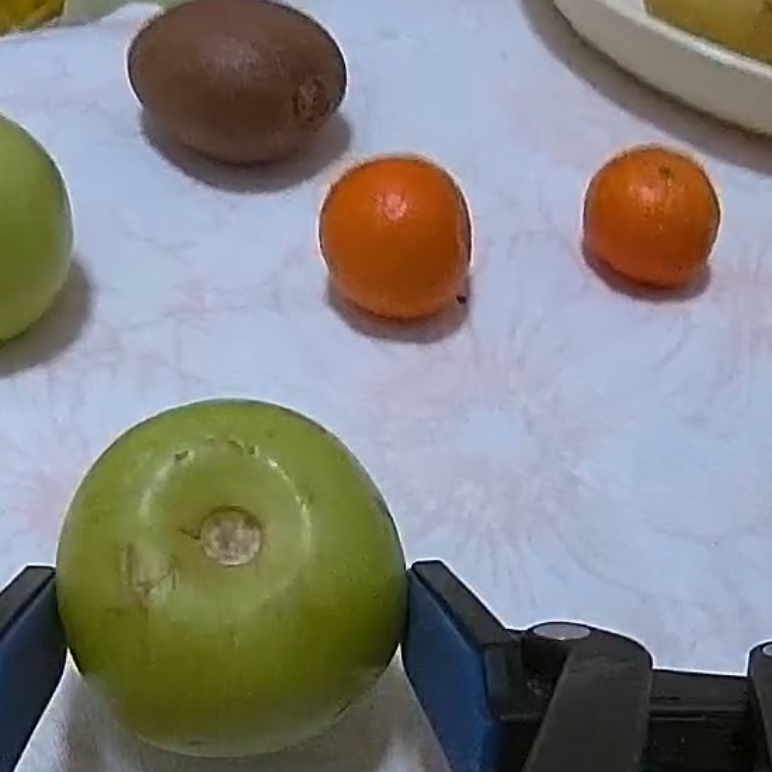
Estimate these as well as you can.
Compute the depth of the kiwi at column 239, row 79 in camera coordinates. about 26.4 cm
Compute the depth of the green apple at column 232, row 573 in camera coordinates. about 13.1 cm
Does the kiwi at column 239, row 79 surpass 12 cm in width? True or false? false
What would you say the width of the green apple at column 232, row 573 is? about 4.6 cm
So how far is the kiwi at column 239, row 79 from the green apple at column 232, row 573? about 16.6 cm
